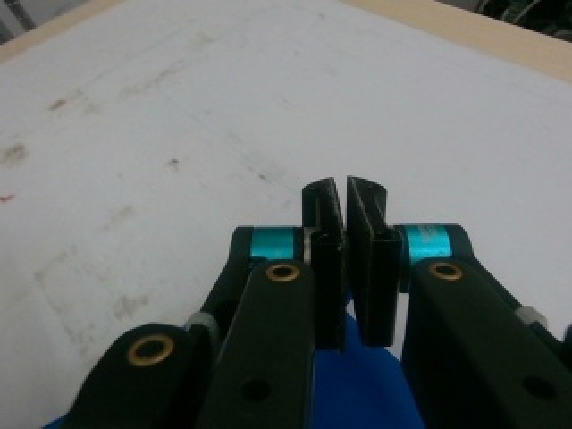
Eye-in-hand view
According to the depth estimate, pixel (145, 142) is 12.7 inches from the camera.
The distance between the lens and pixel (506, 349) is 2.1 inches.
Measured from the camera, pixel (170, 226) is 10.5 inches away.
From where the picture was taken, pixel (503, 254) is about 8.3 inches away.
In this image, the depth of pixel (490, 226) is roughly 8.8 inches.
